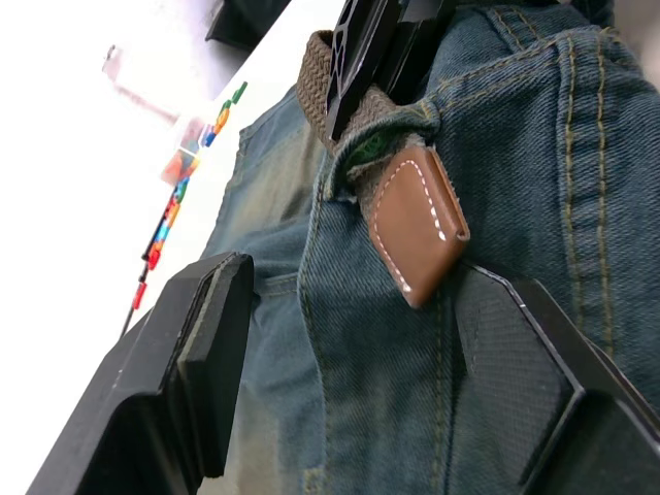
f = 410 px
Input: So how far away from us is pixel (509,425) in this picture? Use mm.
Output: 68
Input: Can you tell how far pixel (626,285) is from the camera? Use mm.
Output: 80
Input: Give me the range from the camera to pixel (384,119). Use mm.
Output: 102
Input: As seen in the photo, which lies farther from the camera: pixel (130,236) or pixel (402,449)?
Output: pixel (130,236)
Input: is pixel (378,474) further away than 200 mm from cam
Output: no
